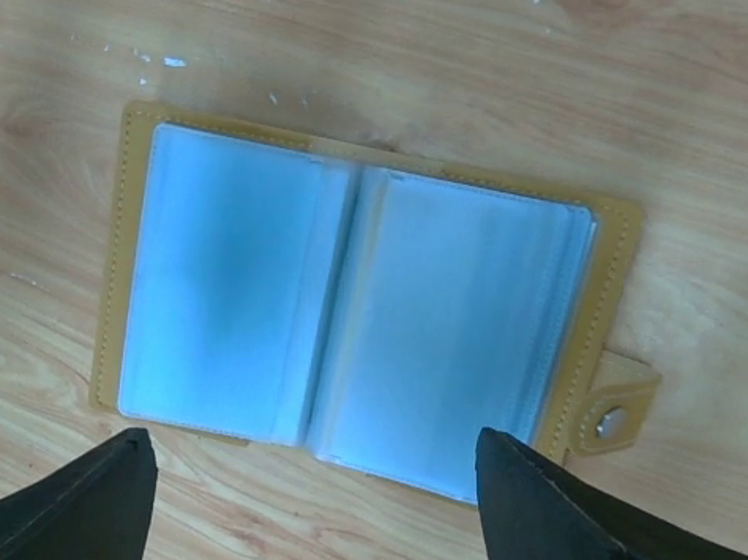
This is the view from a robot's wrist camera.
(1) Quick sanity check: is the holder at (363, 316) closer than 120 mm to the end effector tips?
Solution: Yes.
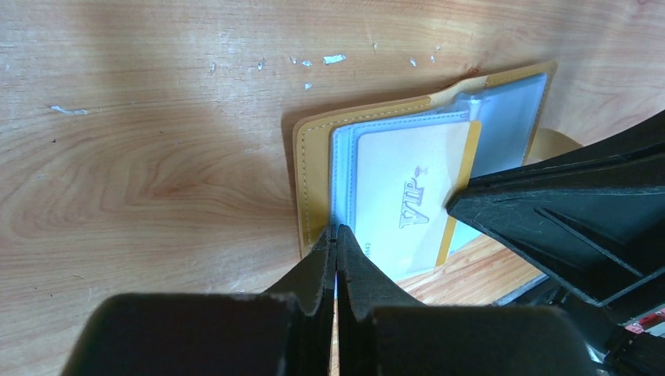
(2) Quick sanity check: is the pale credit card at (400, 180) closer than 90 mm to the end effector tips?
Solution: Yes.
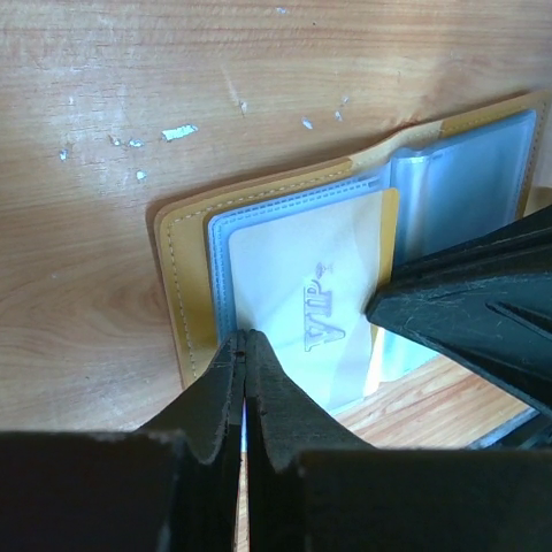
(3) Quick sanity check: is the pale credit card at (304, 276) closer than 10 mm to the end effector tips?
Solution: No.
